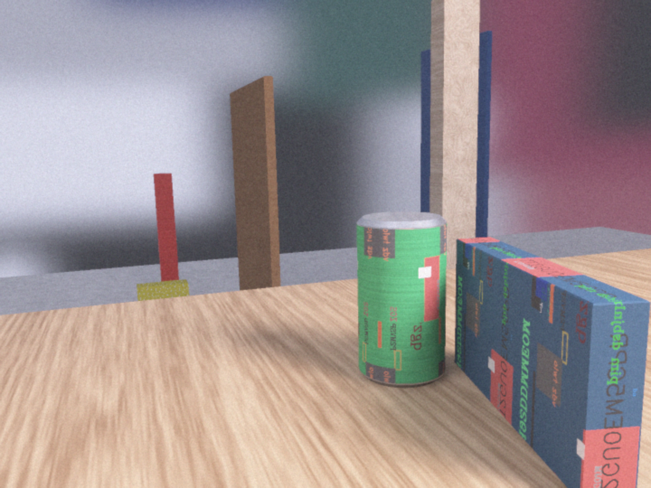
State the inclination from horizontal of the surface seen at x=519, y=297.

approximately 90 deg

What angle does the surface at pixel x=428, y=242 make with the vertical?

approximately 0 deg

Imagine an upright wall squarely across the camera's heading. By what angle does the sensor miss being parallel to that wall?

approximately 10 deg

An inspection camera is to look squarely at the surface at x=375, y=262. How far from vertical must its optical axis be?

approximately 90 deg

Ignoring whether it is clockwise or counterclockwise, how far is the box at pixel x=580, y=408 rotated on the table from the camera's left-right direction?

approximately 84 deg

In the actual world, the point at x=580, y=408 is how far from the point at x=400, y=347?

approximately 0.152 meters

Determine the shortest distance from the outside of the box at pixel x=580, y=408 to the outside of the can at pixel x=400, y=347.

approximately 0.013 meters

